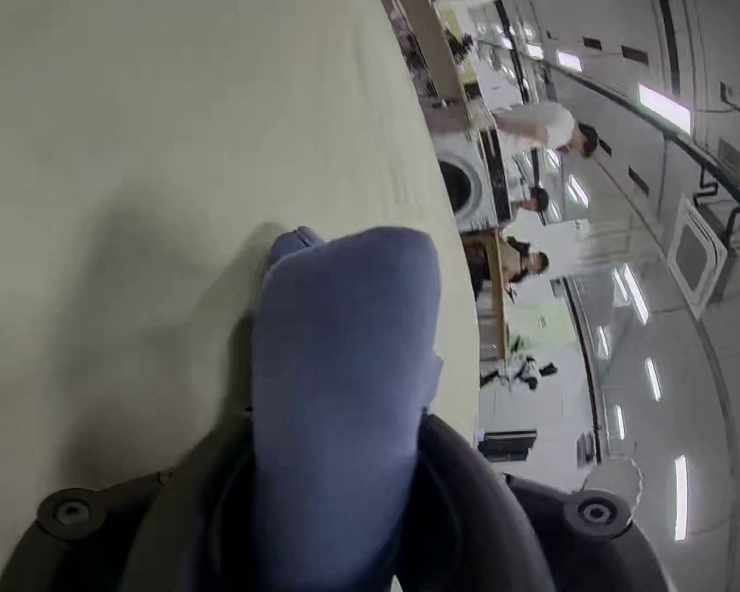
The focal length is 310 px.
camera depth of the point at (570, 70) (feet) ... 16.2
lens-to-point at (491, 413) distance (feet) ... 17.3
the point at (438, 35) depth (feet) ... 3.3
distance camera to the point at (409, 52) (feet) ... 6.3
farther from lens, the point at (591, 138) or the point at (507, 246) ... point at (507, 246)
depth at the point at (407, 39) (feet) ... 6.1
